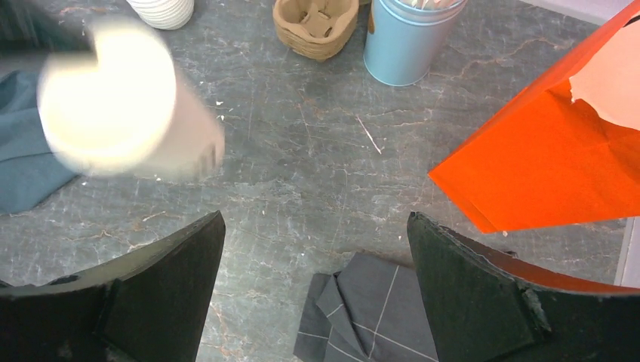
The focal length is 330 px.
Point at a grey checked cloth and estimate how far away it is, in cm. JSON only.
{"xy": [363, 320], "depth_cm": 37.4}
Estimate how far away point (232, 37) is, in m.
0.52
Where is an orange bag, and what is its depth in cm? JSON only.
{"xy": [540, 171], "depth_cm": 27.6}
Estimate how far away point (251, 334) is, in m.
0.42
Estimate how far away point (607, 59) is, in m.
0.20
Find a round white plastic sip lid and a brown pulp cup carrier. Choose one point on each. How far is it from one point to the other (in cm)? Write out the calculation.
Round white plastic sip lid: at (107, 97), depth ≈ 20.6 cm
Brown pulp cup carrier: at (314, 22), depth ≈ 48.2 cm
Gap in the image plane ≈ 22.4 cm
Depth gap = 48.2 − 20.6 = 27.6 cm
Distance = √(gap in the image plane² + depth gap²) = √(22.4² + 27.6²) = 35.5 cm
